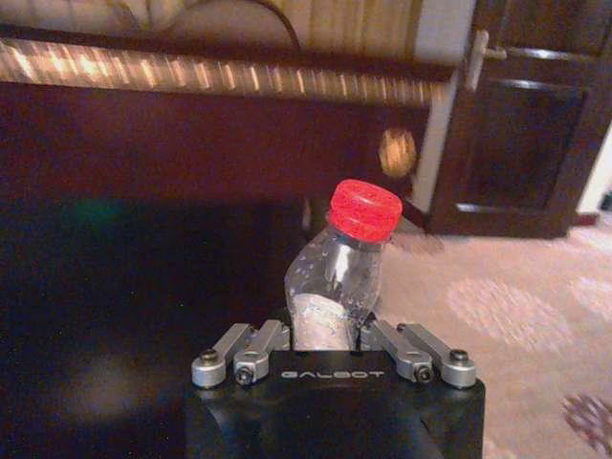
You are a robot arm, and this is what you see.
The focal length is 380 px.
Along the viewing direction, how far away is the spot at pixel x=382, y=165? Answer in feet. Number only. 1.3
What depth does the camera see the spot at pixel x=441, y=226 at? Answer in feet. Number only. 6.7
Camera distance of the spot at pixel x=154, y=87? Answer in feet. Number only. 1.1
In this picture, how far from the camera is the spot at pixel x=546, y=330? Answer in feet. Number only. 4.4
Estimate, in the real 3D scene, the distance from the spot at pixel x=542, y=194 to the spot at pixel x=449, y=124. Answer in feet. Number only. 2.2
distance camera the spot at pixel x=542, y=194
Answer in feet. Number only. 6.7
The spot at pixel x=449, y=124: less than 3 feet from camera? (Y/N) N
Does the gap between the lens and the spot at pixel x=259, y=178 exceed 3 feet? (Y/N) N
